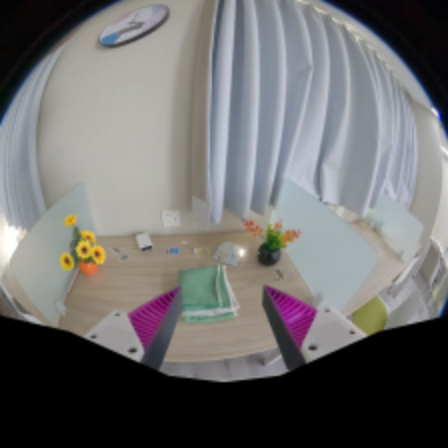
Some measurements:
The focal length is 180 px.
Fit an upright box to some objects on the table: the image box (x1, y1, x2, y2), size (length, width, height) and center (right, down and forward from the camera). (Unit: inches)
green folded cloth: [178, 264, 236, 322]; [8.0, 6.5, 1.5]; [-2.7, 9.5, 22.4] in

